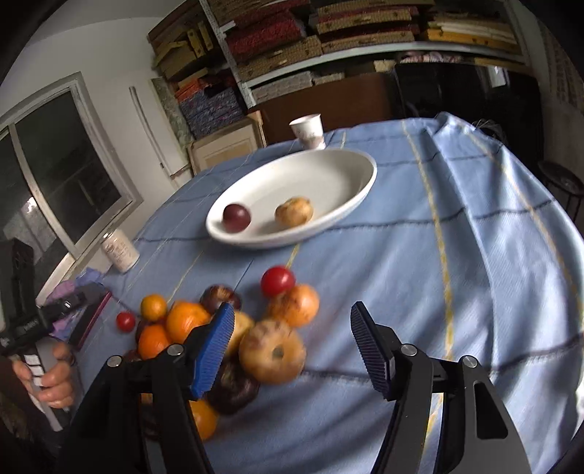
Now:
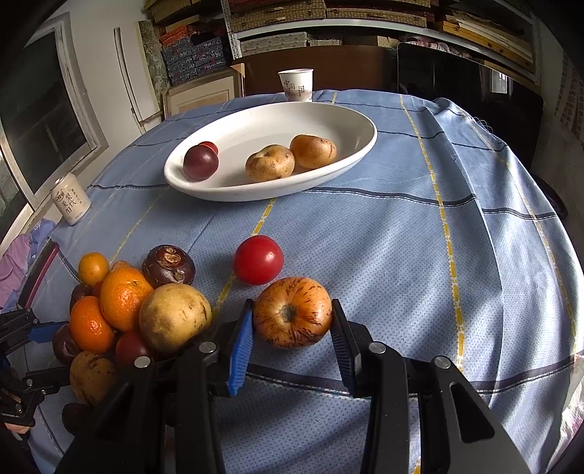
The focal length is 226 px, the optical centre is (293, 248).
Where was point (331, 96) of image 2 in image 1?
[341, 135]
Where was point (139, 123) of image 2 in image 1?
[170, 177]
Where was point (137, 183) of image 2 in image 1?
[181, 236]
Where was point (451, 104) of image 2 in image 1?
[449, 118]
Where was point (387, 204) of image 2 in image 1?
[390, 231]
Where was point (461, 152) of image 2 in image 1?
[458, 166]
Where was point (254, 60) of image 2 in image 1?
[267, 106]
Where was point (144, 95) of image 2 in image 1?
[170, 150]
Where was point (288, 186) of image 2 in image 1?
[310, 230]
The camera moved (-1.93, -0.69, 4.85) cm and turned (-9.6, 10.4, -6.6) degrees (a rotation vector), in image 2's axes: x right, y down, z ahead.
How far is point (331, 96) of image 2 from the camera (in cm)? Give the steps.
Same point in image 1: (341, 135)
Lens distortion: too large to triangulate
Depth by eye ≈ 42.6 cm
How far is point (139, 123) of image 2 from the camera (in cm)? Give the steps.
Same point in image 1: (170, 177)
Lens distortion: too large to triangulate
Depth by eye ≈ 108.2 cm
